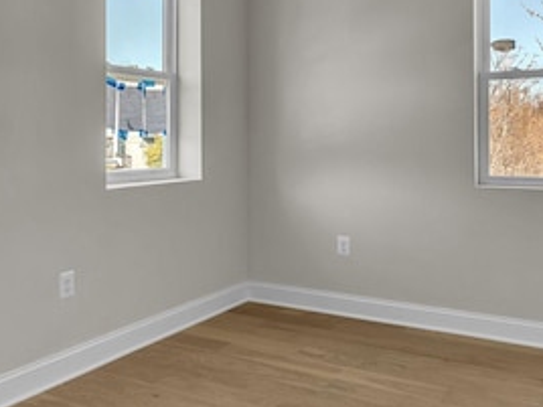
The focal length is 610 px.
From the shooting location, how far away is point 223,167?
4.03m

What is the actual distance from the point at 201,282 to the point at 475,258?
1652 millimetres

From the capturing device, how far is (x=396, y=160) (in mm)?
3742

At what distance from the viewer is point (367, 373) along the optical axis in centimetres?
304

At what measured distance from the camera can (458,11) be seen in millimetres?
3449

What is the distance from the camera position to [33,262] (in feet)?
9.01

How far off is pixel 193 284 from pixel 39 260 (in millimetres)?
1211

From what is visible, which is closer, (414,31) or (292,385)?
(292,385)

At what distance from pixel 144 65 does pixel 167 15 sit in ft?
1.36

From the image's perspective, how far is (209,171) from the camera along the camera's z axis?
12.8 ft

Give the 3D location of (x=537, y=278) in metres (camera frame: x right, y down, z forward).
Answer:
(1.45, 0.40, 3.41)

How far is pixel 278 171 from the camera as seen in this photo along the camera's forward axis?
417cm

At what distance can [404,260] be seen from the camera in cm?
378

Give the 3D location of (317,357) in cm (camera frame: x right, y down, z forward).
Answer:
(23, 78, 325)

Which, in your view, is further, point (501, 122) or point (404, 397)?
point (501, 122)

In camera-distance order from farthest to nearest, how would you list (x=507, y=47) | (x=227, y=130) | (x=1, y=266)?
1. (x=227, y=130)
2. (x=507, y=47)
3. (x=1, y=266)

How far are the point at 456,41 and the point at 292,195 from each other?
1443 mm

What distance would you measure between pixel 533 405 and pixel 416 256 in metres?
1.20

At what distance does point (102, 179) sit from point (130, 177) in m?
0.43

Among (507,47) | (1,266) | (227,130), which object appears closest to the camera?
(1,266)

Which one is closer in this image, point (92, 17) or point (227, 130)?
point (92, 17)

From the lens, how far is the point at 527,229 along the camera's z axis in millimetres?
3404

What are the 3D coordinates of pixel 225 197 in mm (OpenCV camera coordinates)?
(-305, -54, 4069)
